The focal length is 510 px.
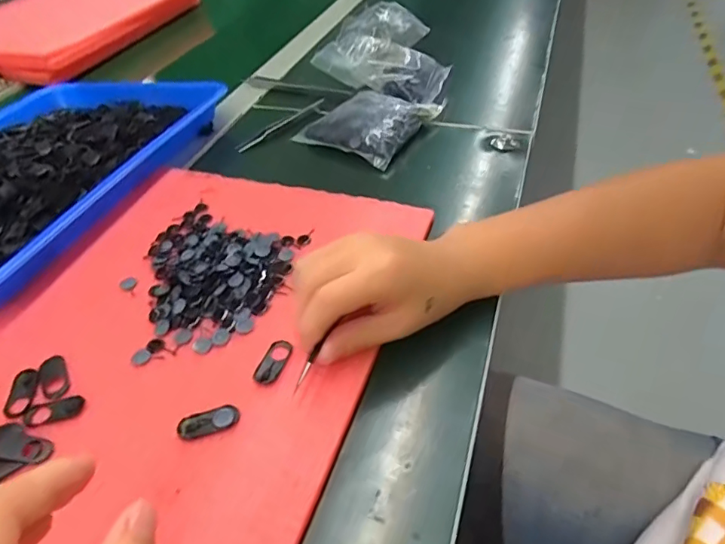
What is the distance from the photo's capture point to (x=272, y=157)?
19.74 inches

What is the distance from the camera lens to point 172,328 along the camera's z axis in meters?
0.316

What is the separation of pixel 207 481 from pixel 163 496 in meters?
0.021

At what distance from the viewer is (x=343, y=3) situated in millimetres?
1266

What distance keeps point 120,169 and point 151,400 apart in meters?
0.246

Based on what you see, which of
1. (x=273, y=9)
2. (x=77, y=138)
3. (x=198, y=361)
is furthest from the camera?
(x=273, y=9)

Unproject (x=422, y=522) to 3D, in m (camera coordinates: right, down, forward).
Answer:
(0.028, 0.115, 0.235)

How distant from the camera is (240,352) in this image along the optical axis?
30.0 centimetres

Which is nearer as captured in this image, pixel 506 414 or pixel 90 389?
pixel 90 389

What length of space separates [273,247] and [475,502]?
24.1 centimetres

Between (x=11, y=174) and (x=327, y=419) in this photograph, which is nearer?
(x=327, y=419)

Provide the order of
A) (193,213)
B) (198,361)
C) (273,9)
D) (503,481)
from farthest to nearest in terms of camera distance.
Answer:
(273,9) > (193,213) > (503,481) > (198,361)

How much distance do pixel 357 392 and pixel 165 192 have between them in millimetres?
266

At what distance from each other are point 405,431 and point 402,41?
1.577ft

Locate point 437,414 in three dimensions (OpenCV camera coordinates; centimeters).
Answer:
(4.1, 7.8, 28.0)

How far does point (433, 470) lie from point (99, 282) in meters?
0.253

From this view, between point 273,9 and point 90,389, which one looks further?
point 273,9

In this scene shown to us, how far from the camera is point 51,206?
1.342 feet

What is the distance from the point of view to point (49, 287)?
0.345m

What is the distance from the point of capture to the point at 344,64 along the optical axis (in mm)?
557

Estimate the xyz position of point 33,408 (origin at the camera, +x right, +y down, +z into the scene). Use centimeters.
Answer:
(-18.1, 7.5, 28.0)

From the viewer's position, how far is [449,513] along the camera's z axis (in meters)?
0.239

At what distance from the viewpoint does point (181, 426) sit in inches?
10.48
